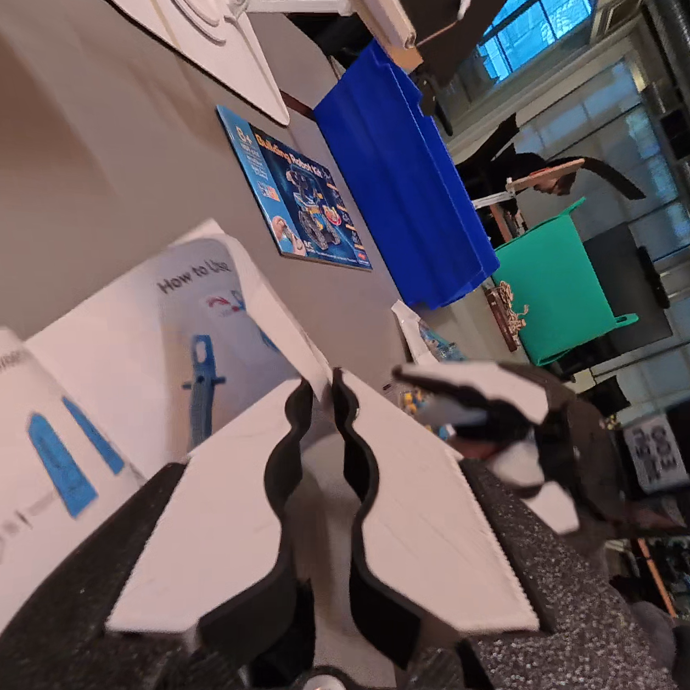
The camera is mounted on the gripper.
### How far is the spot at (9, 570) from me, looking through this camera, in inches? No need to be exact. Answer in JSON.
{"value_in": 5}

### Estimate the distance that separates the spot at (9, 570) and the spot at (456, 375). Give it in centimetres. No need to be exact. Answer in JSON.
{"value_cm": 19}

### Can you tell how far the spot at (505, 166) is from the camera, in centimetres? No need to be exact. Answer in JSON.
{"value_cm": 302}

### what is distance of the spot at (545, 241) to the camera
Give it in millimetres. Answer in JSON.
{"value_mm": 1453}

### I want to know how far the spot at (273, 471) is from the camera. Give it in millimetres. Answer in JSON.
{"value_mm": 90}

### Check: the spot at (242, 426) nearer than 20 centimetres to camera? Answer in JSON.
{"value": true}

